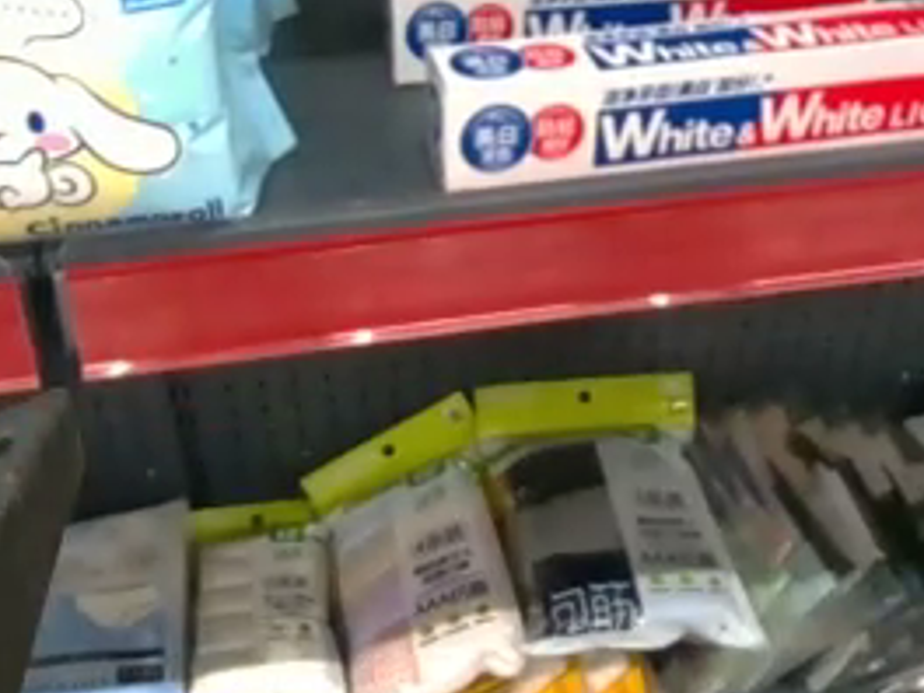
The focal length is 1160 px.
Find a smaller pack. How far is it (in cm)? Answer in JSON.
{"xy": [631, 589], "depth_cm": 67.1}
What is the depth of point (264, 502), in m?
0.842
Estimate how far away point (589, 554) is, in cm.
69.2
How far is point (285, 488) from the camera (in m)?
0.854
